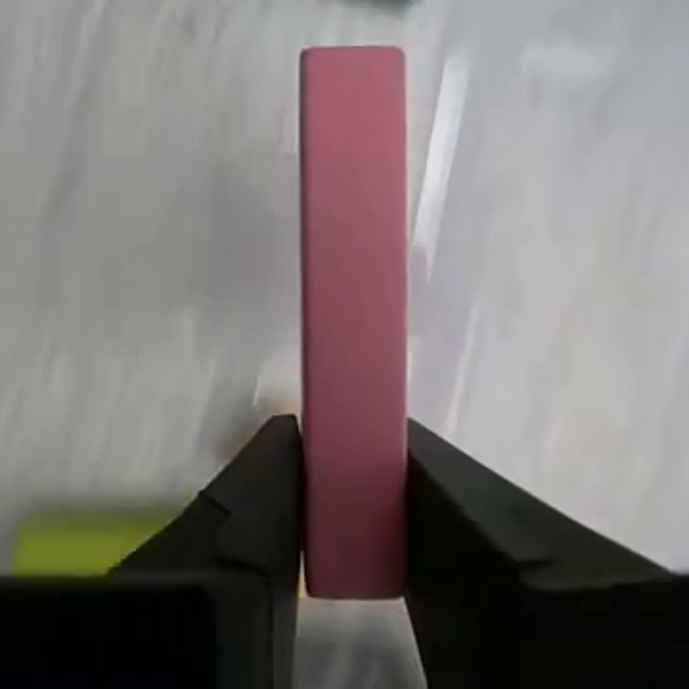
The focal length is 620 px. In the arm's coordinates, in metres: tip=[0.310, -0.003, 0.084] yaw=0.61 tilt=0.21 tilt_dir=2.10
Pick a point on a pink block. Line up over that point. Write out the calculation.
Pink block: pixel (353, 316)
Spot straight below the gripper: (335, 452)
Offset right in the picture ~ -0.001 m
Offset up in the picture ~ 0.027 m
Picture right, in the arm's axes = (cos(yaw), sin(yaw)) = (cos(0.61), sin(0.61)) = (0.820, 0.573)
Picture up, in the arm's axes = (-sin(yaw), cos(yaw)) = (-0.573, 0.820)
Move = offset right * picture right + offset up * picture up = -0.001 * (0.820, 0.573) + 0.027 * (-0.573, 0.820) = (-0.016, 0.022) m
Goal = tip + move = (0.310, -0.003) + (-0.016, 0.022) = (0.294, 0.019) m
Length of the move = sqrt((-0.016)**2 + 0.022**2) = 0.027 m
Lined up to begin with (within 0.02 m)? 0.027 >= 0.02, so no
